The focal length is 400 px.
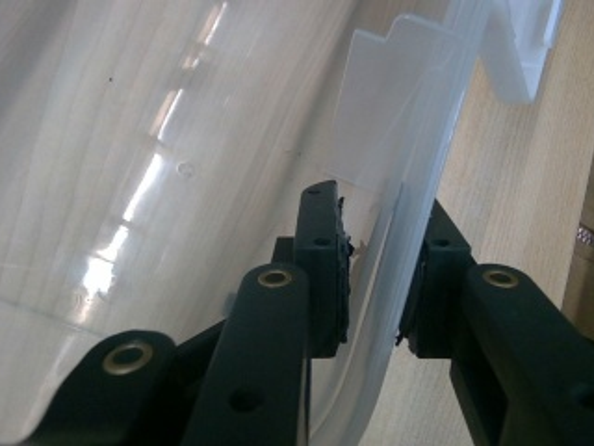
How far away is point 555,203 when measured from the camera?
173mm

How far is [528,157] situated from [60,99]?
8.17 inches

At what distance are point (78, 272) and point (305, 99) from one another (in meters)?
0.117

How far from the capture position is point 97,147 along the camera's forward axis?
17.5 centimetres

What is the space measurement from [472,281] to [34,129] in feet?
0.606

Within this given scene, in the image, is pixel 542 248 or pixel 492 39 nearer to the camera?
pixel 492 39

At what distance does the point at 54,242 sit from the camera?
16.8 centimetres

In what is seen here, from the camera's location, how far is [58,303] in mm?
163

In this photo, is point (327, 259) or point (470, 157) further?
point (470, 157)

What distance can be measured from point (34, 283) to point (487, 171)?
193 mm

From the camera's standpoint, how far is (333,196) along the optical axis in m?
0.083

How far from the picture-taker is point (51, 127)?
6.96 inches

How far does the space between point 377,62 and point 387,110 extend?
0.014 m

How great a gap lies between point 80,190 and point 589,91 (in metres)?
0.236

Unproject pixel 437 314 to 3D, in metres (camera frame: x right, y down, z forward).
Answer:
(0.025, 0.017, 0.071)

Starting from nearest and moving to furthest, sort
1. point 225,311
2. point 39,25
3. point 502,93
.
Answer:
point 502,93
point 225,311
point 39,25

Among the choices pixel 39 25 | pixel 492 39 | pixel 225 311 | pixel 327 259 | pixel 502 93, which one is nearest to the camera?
pixel 327 259

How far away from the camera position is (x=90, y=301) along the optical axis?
0.163 meters

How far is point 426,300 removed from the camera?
70 mm

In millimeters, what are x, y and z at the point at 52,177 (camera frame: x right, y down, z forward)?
(-99, -19, 173)

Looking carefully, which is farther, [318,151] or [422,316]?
[318,151]

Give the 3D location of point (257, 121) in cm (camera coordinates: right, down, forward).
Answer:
(-1.7, -4.4, 17.8)

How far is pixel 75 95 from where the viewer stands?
18.0 cm
